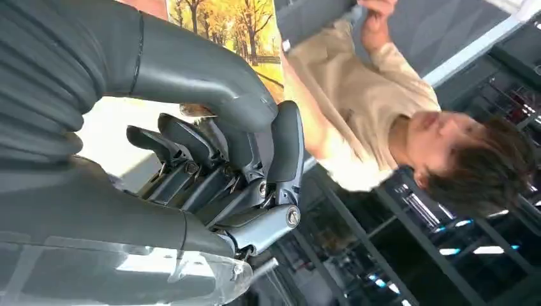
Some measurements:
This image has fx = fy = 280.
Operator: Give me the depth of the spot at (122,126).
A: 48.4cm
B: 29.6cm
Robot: A
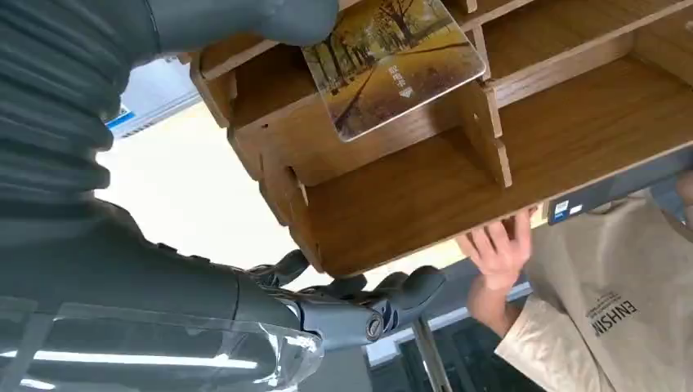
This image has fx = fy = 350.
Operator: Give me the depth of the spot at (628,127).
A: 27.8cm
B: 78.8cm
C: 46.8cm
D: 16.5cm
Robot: D
